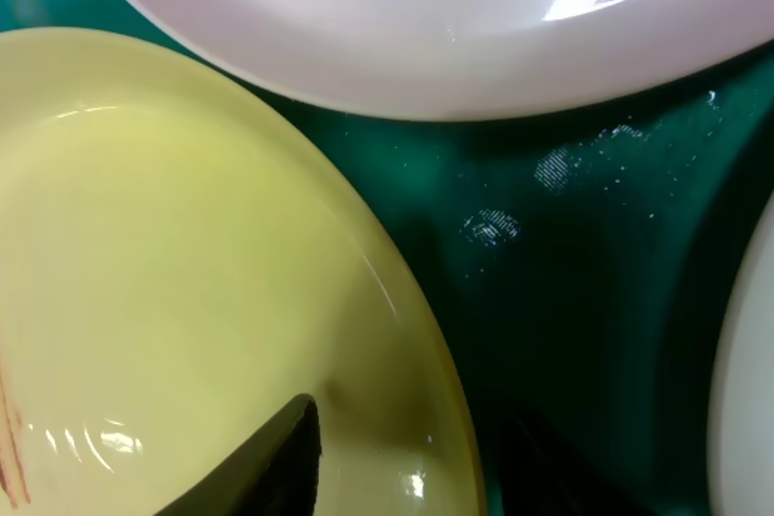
How far are you from the pale yellow-green plate located at (171, 251)? Measure from the fingertips.
Around 6.9 cm to the pale yellow-green plate located at (171, 251).
